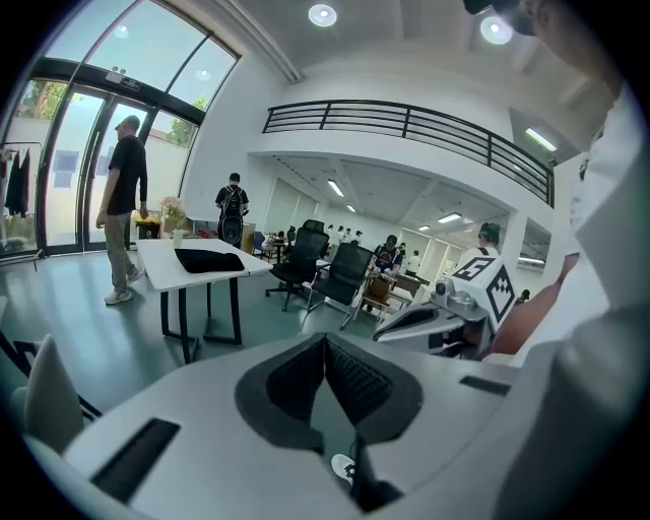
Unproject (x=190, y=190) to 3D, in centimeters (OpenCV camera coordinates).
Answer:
(-253.4, -128.3, 222.8)

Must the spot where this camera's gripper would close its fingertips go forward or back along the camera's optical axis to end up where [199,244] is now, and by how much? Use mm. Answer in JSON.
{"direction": "forward", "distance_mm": 833}

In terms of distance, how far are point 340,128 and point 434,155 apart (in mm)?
1694

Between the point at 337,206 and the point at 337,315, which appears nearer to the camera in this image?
the point at 337,315

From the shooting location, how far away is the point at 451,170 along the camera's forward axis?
1.67m

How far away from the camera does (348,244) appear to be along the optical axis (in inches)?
80.58

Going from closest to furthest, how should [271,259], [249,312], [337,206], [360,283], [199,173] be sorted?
[249,312] < [360,283] < [199,173] < [271,259] < [337,206]

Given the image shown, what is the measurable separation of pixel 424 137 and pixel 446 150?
0.47 metres

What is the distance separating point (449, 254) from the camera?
4359mm

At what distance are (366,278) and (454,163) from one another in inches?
86.06

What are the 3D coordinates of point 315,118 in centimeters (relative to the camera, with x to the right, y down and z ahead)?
(-17.5, -284.1, 248.0)

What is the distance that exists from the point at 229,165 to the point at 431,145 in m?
3.82

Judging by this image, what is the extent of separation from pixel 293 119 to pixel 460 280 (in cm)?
406.2

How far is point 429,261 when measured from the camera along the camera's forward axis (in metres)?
4.64

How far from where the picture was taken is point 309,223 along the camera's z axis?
2.22 meters

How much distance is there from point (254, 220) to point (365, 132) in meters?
3.32

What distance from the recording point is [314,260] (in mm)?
2025

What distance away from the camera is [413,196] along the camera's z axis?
3394mm

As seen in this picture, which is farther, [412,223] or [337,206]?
[337,206]

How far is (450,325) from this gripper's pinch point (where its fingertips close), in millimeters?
124

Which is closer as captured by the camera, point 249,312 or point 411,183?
point 249,312

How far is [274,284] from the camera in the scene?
8.005 feet

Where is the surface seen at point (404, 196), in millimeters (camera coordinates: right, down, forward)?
(2121, -1616, 3611)

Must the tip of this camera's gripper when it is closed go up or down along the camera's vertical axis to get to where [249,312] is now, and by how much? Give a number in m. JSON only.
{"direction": "down", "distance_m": 0.557}

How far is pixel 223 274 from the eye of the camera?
2.337ft

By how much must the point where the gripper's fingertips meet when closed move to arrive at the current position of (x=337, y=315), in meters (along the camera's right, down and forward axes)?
(0.184, 0.756, 1.962)

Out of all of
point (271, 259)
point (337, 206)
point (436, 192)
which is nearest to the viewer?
point (436, 192)
